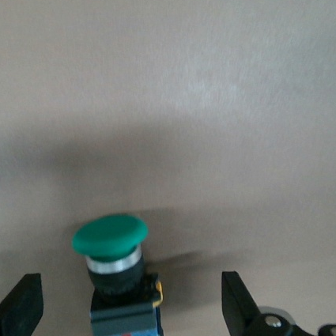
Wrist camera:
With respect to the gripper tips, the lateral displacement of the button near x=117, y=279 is 7 mm left.
